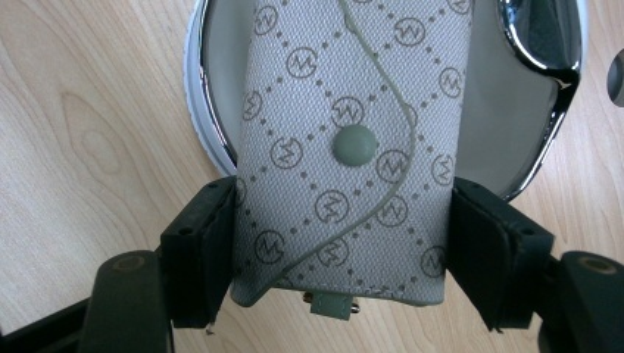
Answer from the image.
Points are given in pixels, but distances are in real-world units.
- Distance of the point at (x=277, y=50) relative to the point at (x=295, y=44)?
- ~0.2 inches
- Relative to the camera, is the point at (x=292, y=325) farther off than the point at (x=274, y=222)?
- yes
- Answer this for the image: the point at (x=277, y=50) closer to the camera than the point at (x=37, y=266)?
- yes
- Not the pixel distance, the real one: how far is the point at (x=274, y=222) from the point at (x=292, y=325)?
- ~6.2 inches
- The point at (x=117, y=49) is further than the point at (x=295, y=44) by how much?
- ~3.1 inches
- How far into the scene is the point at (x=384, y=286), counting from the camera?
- ~3.2 inches
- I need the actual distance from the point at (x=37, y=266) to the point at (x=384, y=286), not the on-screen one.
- ~7.1 inches
